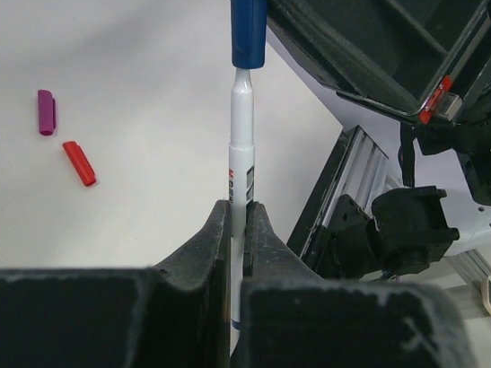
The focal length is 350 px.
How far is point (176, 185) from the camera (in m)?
0.367
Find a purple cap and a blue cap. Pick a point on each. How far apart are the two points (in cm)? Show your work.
Purple cap: at (47, 104), depth ≈ 30.8 cm
Blue cap: at (248, 1), depth ≈ 10.2 cm
Difference across the image ≈ 18.4 cm
Depth difference = 30.8 - 10.2 = 20.6 cm
Distance = √(difference across the image² + depth difference²) = √(18.4² + 20.6²) = 27.6 cm
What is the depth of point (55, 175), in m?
0.295
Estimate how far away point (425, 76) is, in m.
0.131
